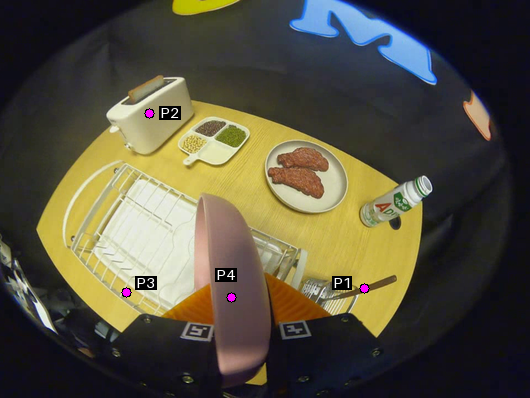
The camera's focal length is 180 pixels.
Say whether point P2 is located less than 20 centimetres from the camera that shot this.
No
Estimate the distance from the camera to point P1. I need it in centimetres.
~20.9 centimetres
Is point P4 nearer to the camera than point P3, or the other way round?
Point P4
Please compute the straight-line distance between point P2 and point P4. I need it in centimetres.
~43.8 centimetres
